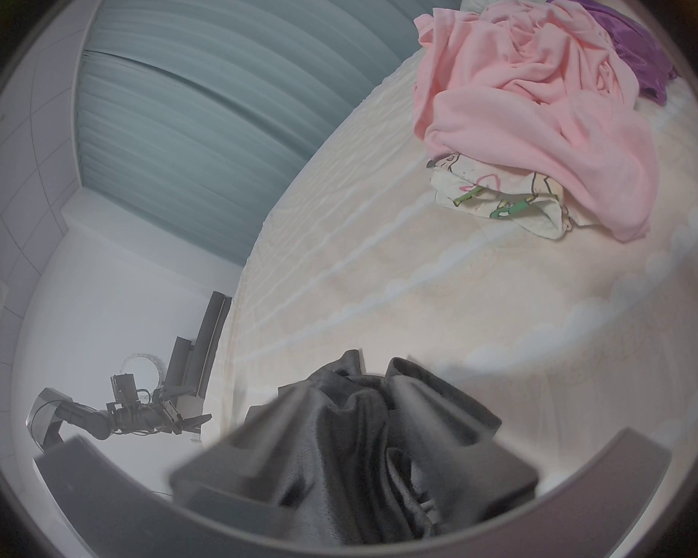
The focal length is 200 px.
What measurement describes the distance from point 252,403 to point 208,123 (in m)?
1.726

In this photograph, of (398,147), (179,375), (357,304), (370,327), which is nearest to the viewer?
(370,327)

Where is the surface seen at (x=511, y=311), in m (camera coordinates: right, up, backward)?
(0.093, -0.019, -0.093)

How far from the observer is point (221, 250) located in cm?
214.6

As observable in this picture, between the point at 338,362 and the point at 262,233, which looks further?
the point at 262,233

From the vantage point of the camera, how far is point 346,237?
27.9 centimetres

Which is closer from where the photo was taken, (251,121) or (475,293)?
(475,293)

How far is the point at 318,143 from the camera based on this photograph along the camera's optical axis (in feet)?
3.970

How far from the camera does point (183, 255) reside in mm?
1908

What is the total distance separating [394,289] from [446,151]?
12.7 centimetres

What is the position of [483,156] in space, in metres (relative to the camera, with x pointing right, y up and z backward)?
(0.089, 0.081, -0.102)

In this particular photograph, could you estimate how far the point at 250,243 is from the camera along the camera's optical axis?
207.2 centimetres

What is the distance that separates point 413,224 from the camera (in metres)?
0.184

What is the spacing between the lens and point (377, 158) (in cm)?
31.4

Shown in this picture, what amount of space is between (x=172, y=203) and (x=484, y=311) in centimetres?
251.4

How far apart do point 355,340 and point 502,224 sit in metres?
0.155

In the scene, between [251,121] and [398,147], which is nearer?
[398,147]

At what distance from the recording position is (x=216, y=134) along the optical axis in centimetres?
107.9

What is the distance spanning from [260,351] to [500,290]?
409 millimetres

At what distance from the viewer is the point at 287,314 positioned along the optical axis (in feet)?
1.100

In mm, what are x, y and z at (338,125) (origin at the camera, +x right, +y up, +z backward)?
(-69, 1009, -1101)

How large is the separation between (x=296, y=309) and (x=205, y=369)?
2.160 m

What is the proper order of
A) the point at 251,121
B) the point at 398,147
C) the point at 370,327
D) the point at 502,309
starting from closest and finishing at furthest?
1. the point at 502,309
2. the point at 370,327
3. the point at 398,147
4. the point at 251,121
